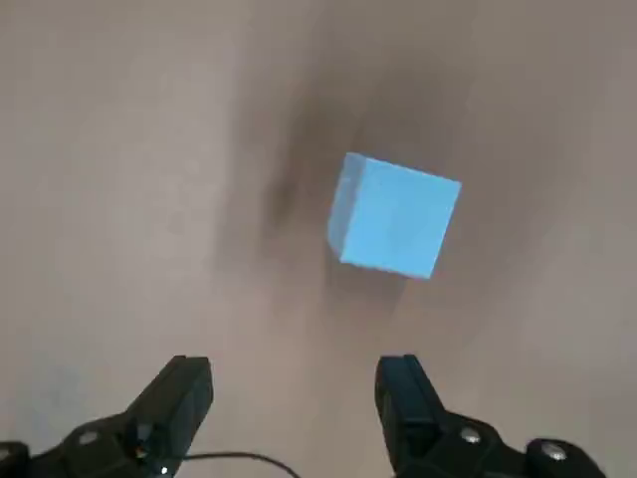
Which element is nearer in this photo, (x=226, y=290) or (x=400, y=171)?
(x=400, y=171)

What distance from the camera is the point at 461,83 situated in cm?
26.1

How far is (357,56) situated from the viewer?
0.247 m

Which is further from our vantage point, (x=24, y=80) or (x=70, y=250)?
(x=70, y=250)

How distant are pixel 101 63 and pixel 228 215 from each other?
4.62 inches

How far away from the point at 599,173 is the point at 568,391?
20.1 cm

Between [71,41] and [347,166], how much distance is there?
179 mm

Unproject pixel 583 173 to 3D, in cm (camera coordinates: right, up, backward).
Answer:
(20.1, 5.3, -29.3)

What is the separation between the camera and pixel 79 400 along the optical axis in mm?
287

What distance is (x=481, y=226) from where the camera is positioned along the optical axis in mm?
294

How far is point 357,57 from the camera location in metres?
0.247

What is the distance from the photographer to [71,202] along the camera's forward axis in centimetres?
24.7

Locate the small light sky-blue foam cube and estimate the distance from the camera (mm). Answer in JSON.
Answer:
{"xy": [393, 214], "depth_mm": 221}

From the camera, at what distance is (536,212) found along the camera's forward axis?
297 millimetres

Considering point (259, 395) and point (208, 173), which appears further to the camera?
point (259, 395)

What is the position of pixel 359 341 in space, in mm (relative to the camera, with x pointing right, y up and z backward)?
(30, -78, -307)

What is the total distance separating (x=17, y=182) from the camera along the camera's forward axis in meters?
0.239

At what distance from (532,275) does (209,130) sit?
0.272 m
